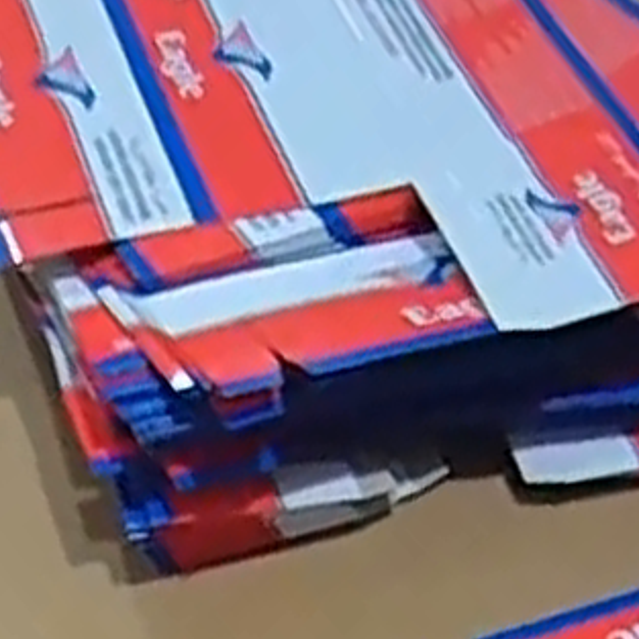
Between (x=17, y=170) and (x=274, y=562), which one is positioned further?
(x=17, y=170)

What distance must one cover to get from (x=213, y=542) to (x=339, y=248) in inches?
5.42

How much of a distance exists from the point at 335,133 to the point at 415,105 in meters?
0.041

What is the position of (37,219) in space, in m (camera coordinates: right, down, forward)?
(-0.125, -0.044, 0.667)

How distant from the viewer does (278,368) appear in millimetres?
567

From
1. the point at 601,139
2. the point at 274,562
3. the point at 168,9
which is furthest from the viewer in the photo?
the point at 168,9

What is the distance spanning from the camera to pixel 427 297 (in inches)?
24.81

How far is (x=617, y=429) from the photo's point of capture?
0.657 meters

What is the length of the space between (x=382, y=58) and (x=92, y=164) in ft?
0.515

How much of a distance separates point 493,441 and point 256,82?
219 mm

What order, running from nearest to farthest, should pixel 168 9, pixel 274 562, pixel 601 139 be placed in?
pixel 274 562, pixel 601 139, pixel 168 9

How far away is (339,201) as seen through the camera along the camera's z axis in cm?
67.5

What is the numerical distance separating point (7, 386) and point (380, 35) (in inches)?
10.05

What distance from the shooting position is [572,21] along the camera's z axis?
0.746 metres

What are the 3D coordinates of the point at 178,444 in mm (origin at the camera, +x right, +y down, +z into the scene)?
(-55, 48, 579)

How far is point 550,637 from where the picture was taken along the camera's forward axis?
0.588m

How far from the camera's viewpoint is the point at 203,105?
724 mm

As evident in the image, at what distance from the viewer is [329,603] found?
0.597 m

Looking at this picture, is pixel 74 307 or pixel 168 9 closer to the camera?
pixel 74 307

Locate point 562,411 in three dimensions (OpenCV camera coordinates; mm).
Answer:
(106, 40, 649)

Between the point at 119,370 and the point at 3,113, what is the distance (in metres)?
0.185

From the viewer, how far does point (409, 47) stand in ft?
2.464
